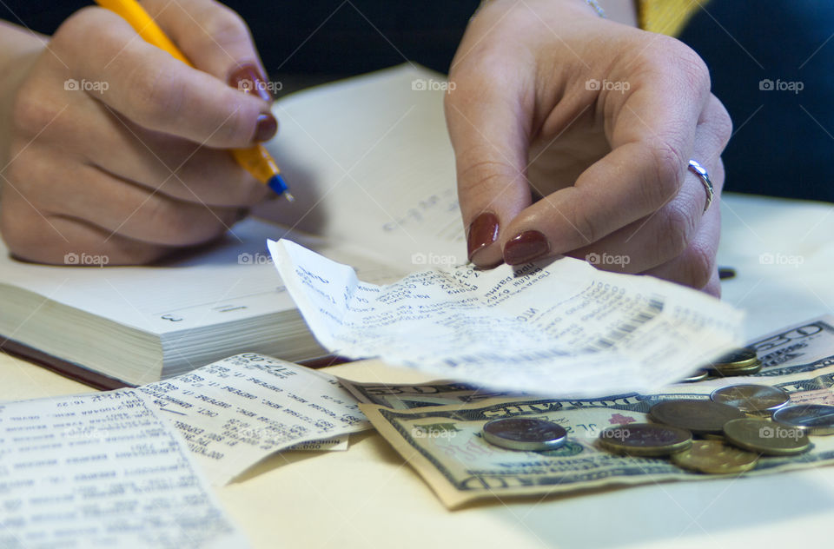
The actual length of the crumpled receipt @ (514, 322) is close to 11.1 cm.
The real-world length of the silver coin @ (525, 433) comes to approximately 2.1 cm.
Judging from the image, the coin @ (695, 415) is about 2.5 cm long.
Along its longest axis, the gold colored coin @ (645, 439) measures 2.3 cm.
